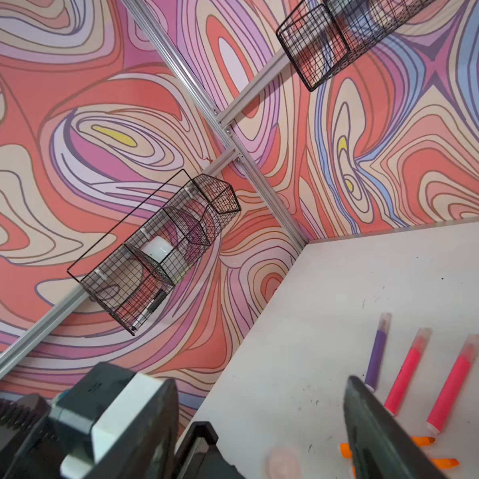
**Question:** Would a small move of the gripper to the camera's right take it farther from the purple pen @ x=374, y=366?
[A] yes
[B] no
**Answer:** B

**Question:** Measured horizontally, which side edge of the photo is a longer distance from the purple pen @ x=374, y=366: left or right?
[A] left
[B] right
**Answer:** A

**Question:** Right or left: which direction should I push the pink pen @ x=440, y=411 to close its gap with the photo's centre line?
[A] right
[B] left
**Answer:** B

